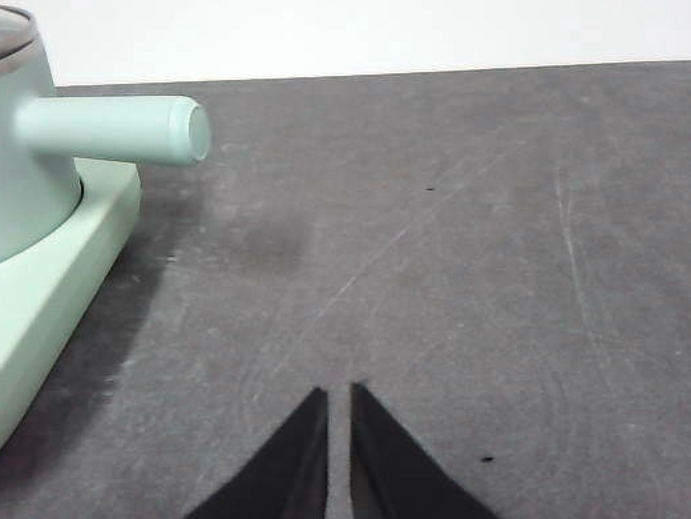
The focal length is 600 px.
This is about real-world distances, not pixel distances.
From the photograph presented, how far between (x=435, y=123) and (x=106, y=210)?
0.342 metres

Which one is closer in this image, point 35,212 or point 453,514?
point 453,514

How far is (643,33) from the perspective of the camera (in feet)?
2.245

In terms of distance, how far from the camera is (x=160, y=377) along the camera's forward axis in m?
0.294

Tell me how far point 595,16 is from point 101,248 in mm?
601

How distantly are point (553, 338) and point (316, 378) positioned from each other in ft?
0.408

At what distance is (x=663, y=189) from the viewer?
1.459ft

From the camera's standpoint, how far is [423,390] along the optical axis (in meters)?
0.283

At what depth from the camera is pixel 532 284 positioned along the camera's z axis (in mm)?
352

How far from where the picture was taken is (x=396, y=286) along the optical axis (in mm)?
353

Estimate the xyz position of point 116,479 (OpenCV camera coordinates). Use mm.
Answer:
(-94, 90, 245)

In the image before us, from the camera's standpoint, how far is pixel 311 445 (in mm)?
95

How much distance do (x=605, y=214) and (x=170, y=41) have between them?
0.504m

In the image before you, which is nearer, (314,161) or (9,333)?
(9,333)

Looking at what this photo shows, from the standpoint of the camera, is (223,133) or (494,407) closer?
(494,407)

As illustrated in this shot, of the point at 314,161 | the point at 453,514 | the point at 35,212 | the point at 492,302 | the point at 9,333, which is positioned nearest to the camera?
the point at 453,514

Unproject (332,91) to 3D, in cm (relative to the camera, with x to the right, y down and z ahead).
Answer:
(-1.4, -18.4, 65.6)

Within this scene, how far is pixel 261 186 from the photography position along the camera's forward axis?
467 mm

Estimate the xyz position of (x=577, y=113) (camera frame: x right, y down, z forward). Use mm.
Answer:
(221, -139, 578)

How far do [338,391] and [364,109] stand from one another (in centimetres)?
38.6

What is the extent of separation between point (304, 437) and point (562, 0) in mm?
689

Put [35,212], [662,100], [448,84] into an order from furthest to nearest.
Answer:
[448,84] > [662,100] > [35,212]

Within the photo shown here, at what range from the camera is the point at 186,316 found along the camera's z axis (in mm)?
334
